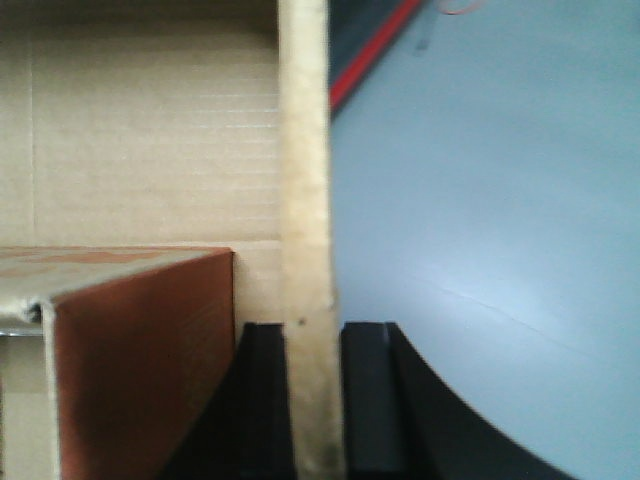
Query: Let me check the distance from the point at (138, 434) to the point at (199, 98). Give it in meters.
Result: I get 0.171 meters.
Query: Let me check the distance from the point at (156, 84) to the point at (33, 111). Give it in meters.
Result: I get 0.069 meters.
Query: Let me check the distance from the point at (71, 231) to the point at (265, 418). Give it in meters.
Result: I get 0.219 meters.
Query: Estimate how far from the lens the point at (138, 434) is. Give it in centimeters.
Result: I'd estimate 14.3 centimeters.
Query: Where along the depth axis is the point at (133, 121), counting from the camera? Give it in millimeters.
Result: Around 261 millimeters.
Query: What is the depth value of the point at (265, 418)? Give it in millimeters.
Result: 80 millimeters.
